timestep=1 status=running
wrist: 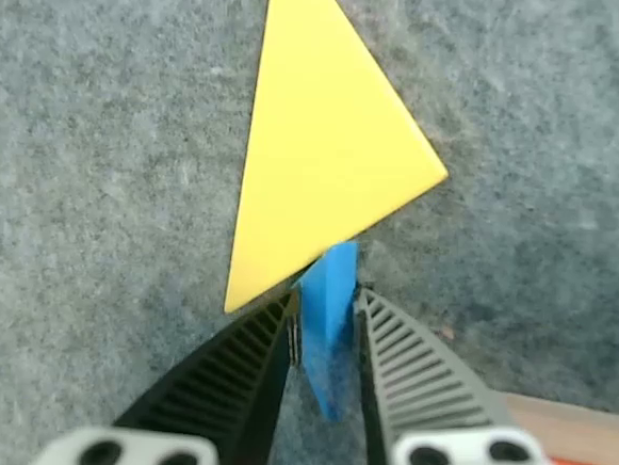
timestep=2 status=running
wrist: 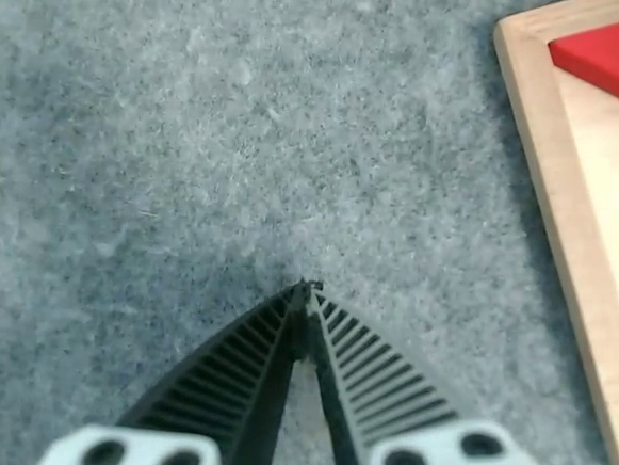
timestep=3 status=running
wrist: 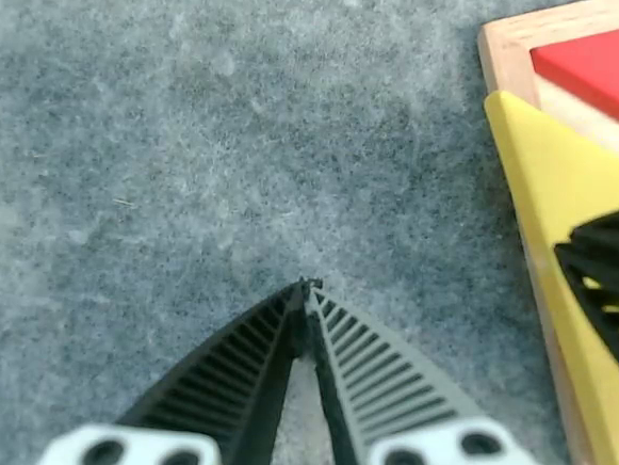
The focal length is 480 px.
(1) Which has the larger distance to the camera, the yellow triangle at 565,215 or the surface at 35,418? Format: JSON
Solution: {"value": "surface at 35,418"}
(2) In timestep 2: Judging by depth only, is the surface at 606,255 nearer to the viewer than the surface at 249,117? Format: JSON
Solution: {"value": true}
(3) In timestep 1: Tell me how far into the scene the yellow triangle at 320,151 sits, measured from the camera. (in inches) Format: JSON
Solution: {"value_in": 4.7}
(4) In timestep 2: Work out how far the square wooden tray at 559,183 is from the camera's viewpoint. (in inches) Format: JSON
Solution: {"value_in": 4.8}
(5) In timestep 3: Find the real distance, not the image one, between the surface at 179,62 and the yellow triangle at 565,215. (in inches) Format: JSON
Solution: {"value_in": 4.5}
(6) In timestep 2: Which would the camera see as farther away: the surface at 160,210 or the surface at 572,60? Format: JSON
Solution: {"value": "surface at 160,210"}
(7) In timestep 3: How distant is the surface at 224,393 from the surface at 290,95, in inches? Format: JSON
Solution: {"value_in": 3.5}
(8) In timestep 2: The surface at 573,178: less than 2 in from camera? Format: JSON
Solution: {"value": false}
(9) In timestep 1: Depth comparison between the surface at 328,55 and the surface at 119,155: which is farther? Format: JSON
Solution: {"value": "surface at 119,155"}
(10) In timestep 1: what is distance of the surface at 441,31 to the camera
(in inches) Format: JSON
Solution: {"value_in": 4.2}
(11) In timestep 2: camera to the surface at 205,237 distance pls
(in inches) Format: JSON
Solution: {"value_in": 5.6}
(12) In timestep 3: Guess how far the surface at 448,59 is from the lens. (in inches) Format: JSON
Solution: {"value_in": 5.4}
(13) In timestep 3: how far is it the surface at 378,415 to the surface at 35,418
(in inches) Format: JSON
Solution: {"value_in": 4.4}
